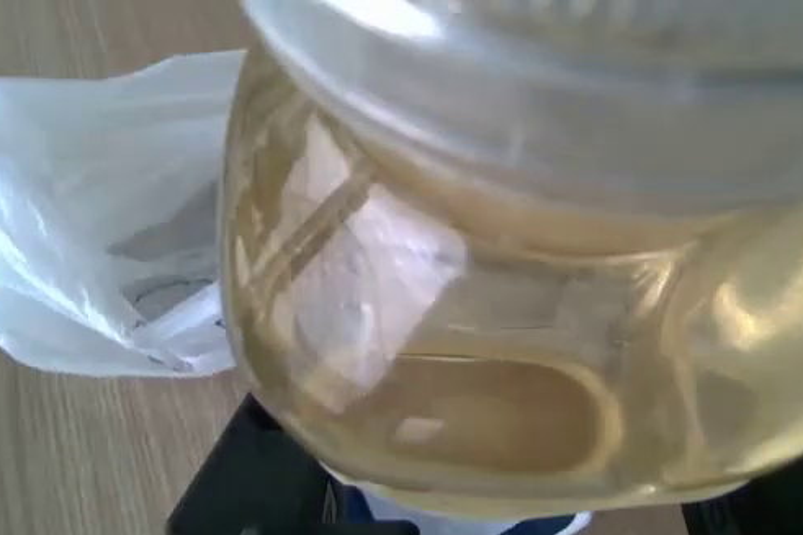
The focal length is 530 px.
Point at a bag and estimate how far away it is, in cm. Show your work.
Pixel: (79, 161)
Endpoints: (87, 80), (87, 373)
Apparent size = 373 - 80 = 293 px
Real size ≈ 16.8 cm
Depth = focal length * real size / apparent size = 530 * 16.8 / 293 = 30.4 cm
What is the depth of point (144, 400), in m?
0.283
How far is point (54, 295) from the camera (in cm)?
25.4
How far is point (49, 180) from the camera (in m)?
0.266
